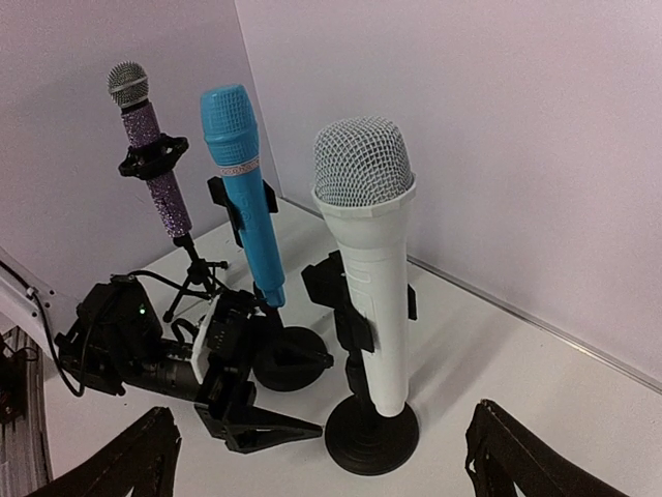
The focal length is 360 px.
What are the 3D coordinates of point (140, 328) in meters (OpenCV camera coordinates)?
(-0.155, 0.067, 0.269)

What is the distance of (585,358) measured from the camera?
15.03 inches

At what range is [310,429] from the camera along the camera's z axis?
265 mm

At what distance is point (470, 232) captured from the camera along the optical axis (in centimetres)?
52.3

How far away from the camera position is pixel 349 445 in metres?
0.358

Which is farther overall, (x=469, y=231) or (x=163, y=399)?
(x=469, y=231)

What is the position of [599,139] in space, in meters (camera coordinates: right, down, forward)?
(0.300, -0.119, 0.294)

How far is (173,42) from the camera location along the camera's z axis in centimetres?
64.7

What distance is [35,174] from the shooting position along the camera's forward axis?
1.843ft

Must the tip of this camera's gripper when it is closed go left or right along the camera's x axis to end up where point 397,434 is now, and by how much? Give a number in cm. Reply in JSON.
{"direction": "right", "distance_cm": 8.4}

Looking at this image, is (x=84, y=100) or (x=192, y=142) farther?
(x=192, y=142)

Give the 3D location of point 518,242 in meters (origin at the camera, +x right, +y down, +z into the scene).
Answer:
(0.277, -0.009, 0.454)

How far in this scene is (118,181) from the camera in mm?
692

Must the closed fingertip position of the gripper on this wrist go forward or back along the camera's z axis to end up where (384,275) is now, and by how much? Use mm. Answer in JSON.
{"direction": "forward", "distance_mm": 86}

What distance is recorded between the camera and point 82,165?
62.4cm

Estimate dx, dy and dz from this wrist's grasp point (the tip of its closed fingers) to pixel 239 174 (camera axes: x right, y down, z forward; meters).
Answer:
(-0.069, -0.114, 0.190)

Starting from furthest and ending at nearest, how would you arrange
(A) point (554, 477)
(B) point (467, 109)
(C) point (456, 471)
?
(B) point (467, 109) > (C) point (456, 471) > (A) point (554, 477)

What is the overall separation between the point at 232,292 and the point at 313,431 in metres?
0.132

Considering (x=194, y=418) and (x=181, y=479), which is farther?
(x=194, y=418)

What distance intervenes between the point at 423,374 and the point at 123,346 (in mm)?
356

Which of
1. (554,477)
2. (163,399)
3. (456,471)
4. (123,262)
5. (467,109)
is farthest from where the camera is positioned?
(123,262)

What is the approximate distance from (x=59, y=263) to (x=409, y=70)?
0.803 metres

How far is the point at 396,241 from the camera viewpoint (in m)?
0.167

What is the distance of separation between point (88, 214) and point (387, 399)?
2.403ft

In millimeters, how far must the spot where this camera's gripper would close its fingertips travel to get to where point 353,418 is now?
329

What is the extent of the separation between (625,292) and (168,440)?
0.494m

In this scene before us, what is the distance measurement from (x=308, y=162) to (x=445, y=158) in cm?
38.1
